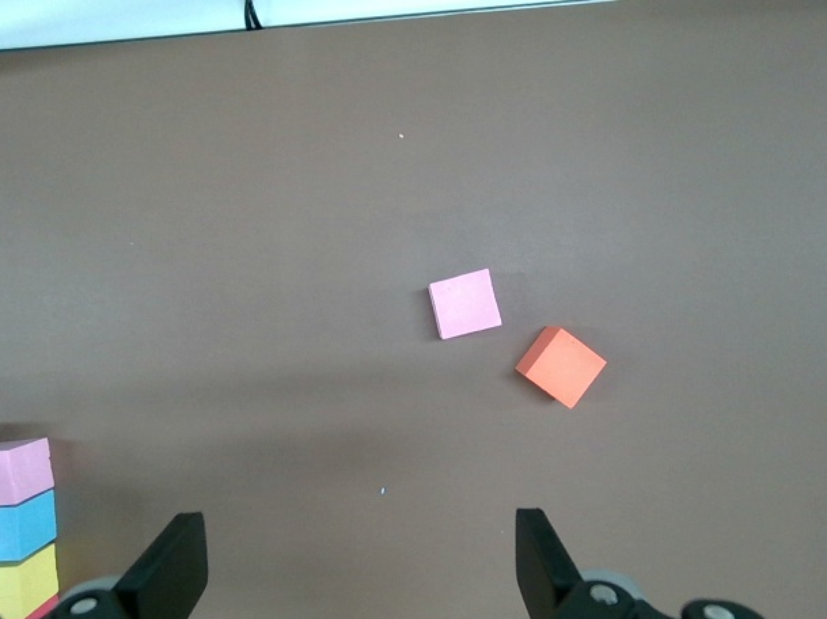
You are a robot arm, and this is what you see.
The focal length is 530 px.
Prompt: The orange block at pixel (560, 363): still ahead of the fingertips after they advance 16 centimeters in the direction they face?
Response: yes

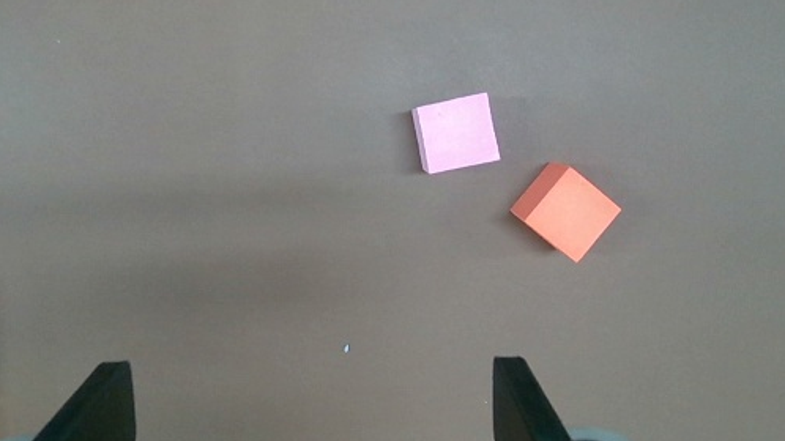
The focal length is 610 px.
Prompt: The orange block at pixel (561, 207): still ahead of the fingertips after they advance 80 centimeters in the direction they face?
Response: no

